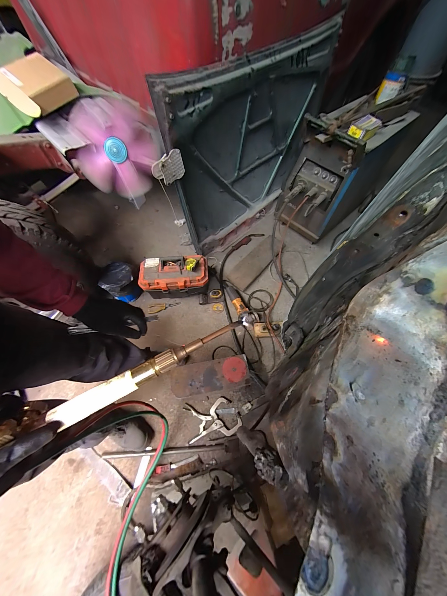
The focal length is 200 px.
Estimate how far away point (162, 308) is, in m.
1.24
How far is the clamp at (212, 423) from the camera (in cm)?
97.6
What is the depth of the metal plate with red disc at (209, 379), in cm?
84.1
